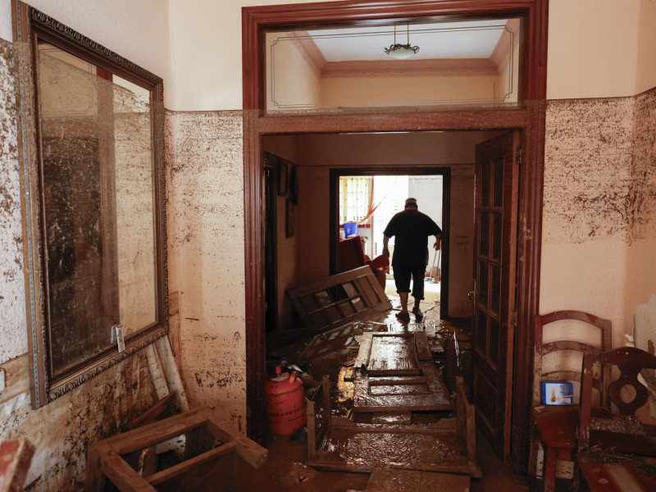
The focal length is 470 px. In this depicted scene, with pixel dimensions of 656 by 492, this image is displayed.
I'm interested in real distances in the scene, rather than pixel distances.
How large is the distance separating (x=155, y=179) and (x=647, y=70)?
278 centimetres

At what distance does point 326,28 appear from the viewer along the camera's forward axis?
296 centimetres

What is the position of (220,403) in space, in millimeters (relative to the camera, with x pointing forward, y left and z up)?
(3182, 724, -1068)

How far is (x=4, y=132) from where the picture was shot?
1698mm

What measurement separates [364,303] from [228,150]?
454 centimetres

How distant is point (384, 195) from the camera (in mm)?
12984

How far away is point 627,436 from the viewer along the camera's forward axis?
238 centimetres

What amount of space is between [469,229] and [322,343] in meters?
2.82

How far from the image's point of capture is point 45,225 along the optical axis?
72.4 inches

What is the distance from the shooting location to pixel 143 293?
266 cm

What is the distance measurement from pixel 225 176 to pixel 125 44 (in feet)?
3.00

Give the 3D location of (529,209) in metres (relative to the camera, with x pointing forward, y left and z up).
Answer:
(2.77, -1.19, 0.22)

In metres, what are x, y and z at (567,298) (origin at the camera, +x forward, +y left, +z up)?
(2.80, -1.43, -0.32)

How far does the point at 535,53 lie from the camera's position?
2.69 meters

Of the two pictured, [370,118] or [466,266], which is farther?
[466,266]

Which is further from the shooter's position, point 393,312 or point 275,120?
point 393,312

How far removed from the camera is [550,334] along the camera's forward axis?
2.84 m

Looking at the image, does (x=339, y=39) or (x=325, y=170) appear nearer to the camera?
(x=339, y=39)

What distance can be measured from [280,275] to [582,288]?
13.0 feet

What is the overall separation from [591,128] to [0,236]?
2.94 metres

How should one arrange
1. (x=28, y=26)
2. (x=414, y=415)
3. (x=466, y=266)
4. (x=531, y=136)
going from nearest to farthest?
(x=28, y=26), (x=531, y=136), (x=414, y=415), (x=466, y=266)

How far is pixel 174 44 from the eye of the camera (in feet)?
9.80

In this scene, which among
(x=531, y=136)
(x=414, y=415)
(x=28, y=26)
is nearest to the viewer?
(x=28, y=26)
